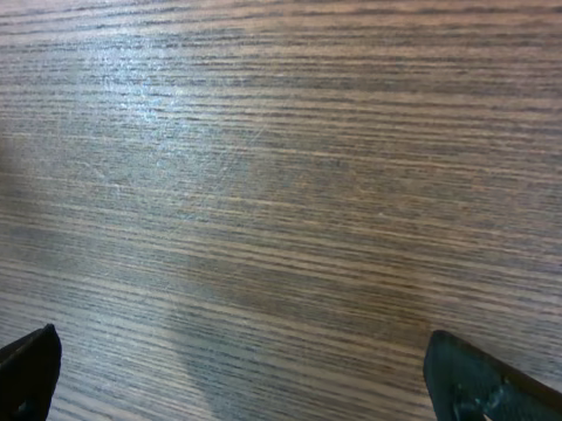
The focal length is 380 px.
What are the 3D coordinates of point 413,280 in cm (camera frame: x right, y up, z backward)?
(3.4, -1.8, -10.1)

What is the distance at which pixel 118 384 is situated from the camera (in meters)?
0.13

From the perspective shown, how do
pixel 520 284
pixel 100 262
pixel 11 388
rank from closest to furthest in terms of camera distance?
pixel 11 388 < pixel 520 284 < pixel 100 262

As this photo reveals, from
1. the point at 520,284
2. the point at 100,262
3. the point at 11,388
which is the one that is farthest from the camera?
the point at 100,262

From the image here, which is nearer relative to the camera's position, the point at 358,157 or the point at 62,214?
the point at 358,157

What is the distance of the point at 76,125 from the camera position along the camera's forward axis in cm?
11.9

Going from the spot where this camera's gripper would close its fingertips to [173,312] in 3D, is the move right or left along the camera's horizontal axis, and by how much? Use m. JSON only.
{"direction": "left", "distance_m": 0.024}

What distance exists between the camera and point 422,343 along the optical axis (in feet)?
0.34

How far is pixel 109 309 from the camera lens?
12.5 cm

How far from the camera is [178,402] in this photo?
4.82 inches

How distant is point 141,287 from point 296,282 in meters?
0.05

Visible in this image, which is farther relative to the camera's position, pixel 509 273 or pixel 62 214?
pixel 62 214

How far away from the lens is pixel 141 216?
0.12 m

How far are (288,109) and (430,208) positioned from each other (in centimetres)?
4.4

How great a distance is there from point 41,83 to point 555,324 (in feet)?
0.54

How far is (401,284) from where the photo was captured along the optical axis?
0.10 m

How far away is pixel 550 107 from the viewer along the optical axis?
9.0cm

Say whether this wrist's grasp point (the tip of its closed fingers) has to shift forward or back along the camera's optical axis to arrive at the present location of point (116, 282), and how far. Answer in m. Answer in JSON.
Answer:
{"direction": "forward", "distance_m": 0.028}

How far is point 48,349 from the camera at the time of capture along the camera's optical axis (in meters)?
0.09

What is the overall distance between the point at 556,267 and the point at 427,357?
0.04 metres

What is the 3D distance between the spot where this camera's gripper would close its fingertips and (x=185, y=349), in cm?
3.4

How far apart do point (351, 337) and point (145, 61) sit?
0.10 m

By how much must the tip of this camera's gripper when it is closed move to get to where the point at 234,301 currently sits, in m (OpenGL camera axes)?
(-0.004, 0.007, -0.019)

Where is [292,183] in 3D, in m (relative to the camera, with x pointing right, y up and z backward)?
(0.003, 0.008, -0.105)

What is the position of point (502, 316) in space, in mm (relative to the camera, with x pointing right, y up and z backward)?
(54, -26, -98)

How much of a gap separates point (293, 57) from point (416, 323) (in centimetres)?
7.7
